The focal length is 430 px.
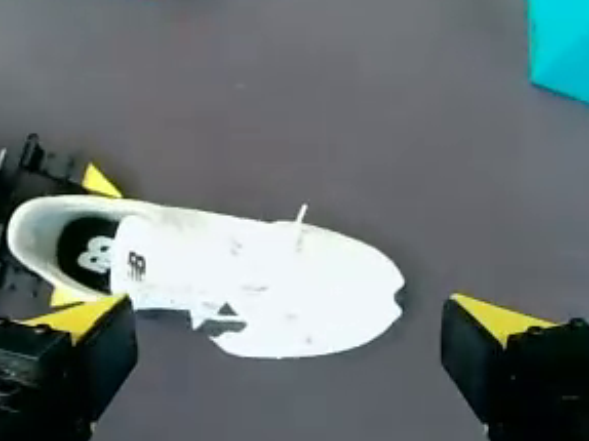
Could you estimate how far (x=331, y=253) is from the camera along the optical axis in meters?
0.302

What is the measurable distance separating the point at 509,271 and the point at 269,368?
23.0cm

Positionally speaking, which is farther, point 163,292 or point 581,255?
point 581,255

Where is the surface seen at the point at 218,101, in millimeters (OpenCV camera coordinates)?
(-70, -108, 382)

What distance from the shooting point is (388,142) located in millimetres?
380

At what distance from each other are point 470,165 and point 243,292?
241 mm

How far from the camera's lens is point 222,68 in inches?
15.24

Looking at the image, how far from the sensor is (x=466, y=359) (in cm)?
10.0

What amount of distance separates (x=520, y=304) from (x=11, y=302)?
18.84 inches

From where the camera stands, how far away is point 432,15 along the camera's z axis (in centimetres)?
40.1

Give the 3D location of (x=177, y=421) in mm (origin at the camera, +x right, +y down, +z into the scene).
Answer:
(-100, 180, 341)

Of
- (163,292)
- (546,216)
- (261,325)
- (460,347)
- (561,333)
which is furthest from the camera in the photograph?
(546,216)

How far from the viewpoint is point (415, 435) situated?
34.3 cm

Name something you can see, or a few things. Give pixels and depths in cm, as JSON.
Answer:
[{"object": "counter", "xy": [382, 13], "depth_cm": 40.0}]

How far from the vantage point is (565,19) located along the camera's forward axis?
32.0cm

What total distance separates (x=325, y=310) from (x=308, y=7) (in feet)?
0.972

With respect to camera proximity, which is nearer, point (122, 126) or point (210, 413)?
point (210, 413)

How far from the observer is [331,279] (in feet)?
0.967
